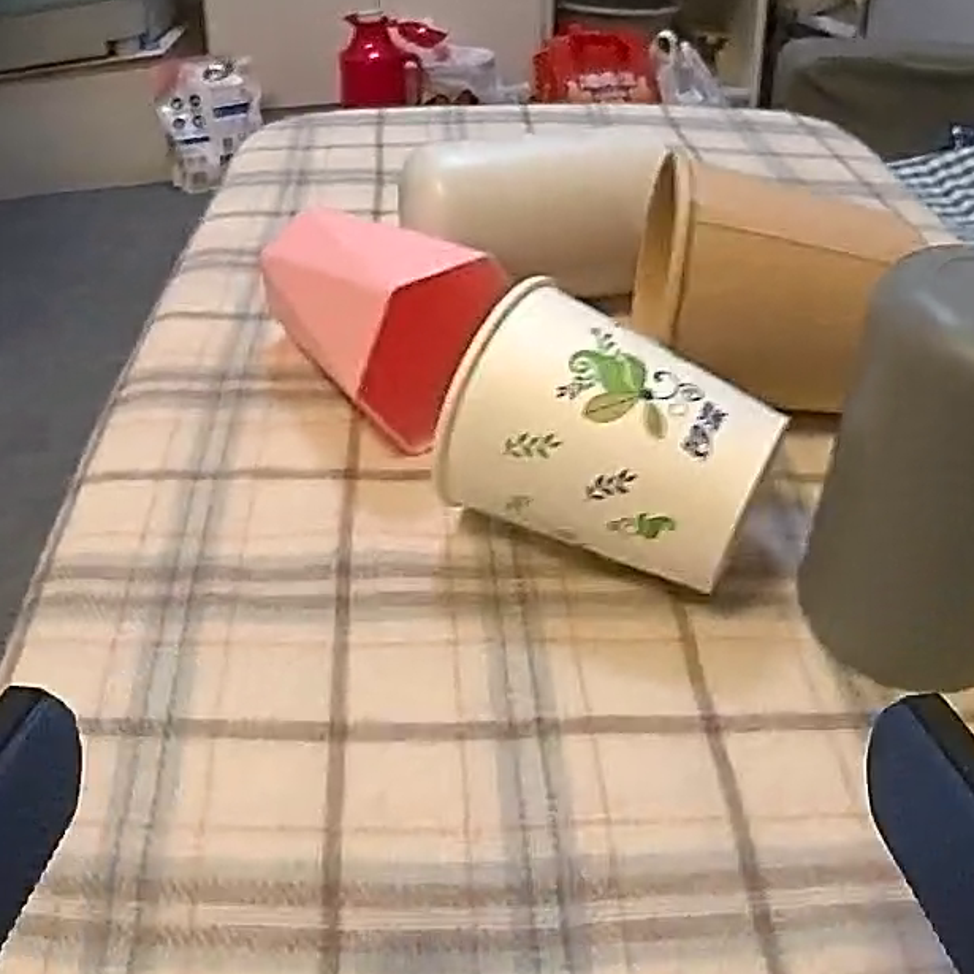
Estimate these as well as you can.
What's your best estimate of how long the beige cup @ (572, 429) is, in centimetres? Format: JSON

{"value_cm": 8.3}

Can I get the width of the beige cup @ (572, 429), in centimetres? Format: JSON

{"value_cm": 5.7}

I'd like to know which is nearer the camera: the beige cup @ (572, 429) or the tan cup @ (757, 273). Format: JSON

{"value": "beige cup"}

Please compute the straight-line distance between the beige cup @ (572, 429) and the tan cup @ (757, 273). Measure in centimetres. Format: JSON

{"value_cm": 9.0}

